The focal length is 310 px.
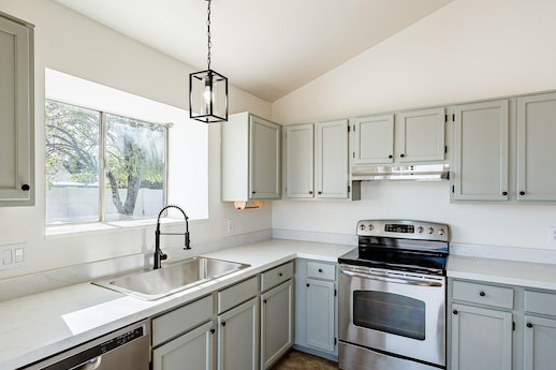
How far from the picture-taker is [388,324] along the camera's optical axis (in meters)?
2.36

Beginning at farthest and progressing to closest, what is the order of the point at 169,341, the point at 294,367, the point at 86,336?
1. the point at 294,367
2. the point at 169,341
3. the point at 86,336

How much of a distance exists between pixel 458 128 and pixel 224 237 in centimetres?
216

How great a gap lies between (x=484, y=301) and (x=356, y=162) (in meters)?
1.40

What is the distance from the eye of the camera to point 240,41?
2.47m

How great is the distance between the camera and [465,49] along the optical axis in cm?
271

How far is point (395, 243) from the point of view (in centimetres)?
284

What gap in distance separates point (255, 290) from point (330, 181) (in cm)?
125

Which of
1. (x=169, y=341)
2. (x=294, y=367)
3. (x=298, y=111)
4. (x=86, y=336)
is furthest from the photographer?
(x=298, y=111)

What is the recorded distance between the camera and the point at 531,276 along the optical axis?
2.01 meters

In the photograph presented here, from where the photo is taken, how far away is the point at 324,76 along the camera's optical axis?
3.36m

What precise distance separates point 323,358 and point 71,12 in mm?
3097

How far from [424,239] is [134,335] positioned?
233cm

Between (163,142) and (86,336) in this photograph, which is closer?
(86,336)

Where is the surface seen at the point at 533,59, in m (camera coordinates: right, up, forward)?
(1.95, 0.95, 2.45)

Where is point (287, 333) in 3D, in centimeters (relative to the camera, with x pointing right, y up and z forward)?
(8, -128, 266)

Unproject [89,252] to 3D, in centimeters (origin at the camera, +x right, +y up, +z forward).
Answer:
(-115, -41, 189)

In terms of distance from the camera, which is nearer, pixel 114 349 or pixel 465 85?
pixel 114 349

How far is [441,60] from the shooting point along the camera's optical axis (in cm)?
280

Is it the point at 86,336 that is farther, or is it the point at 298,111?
the point at 298,111

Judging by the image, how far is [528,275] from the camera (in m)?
2.03

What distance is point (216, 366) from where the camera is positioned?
6.15ft

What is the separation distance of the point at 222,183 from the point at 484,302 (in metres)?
2.23
